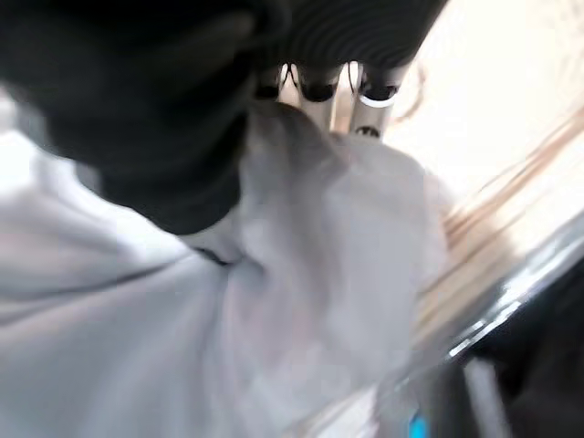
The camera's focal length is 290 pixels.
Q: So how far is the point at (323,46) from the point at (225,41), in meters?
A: That's roughly 0.036 meters.
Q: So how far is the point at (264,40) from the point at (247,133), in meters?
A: That's roughly 0.025 meters.
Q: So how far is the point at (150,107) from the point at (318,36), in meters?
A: That's roughly 0.052 meters.
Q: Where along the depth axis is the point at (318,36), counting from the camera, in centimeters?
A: 8.3 centimeters or so.
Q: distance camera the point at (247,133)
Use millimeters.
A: The point at (247,133) sits about 91 millimeters away.
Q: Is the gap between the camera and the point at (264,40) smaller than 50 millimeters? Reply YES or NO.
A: NO.
